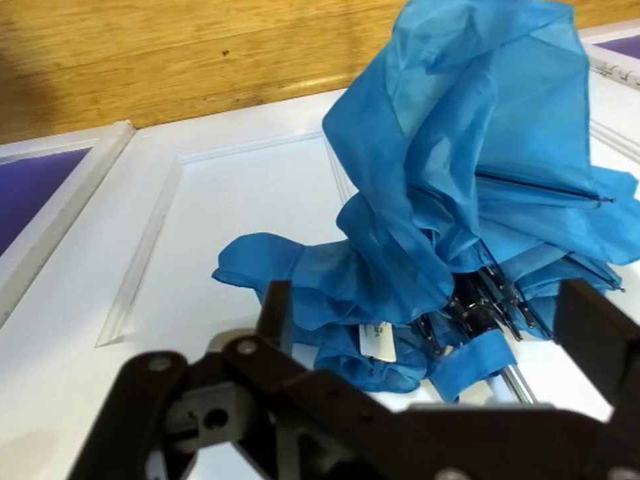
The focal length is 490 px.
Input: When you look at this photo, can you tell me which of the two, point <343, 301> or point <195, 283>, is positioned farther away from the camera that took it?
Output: Point <195, 283> is deeper.
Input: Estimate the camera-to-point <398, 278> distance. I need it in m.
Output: 0.342 meters, roughly.
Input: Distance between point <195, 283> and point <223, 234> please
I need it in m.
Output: I get 0.112 meters.
